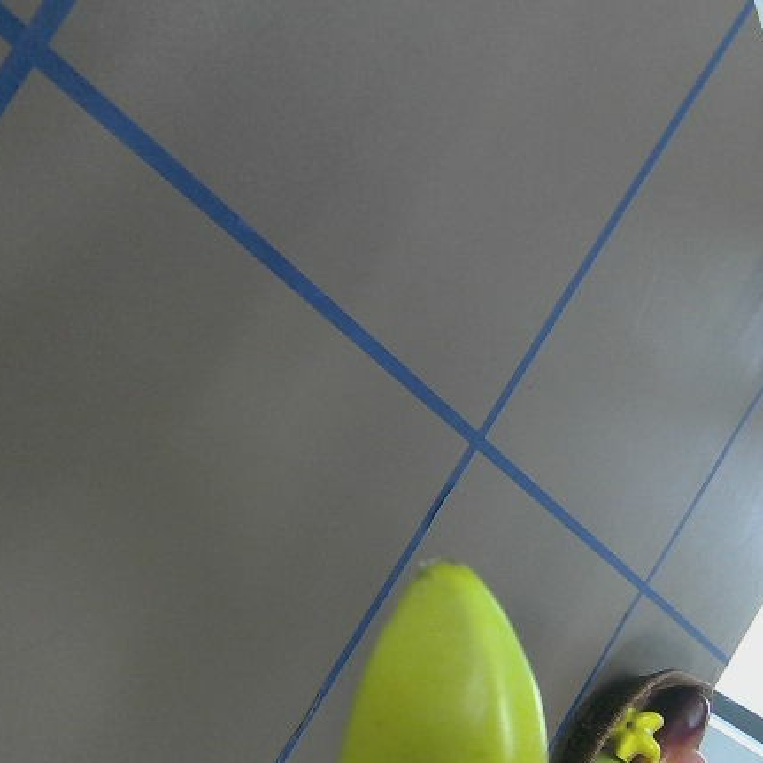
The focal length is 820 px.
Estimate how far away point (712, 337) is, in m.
0.773
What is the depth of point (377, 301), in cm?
48.8
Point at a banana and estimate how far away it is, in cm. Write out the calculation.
Pixel: (445, 762)
Opposite edges: (354, 705), (540, 705)
Size in pixels = 540 - 354 = 186 px
True size ≈ 3.1 cm
Distance = focal length * true size / size in pixels = 820 * 3.1 / 186 = 13.7 cm
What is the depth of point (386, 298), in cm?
49.2
